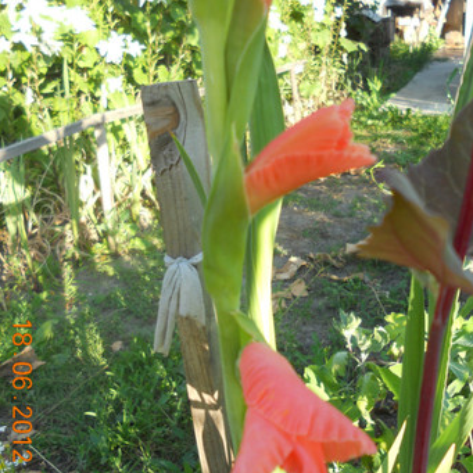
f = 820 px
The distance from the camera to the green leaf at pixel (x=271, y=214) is 83.4 cm.
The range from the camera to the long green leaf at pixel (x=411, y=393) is 89.1 cm.
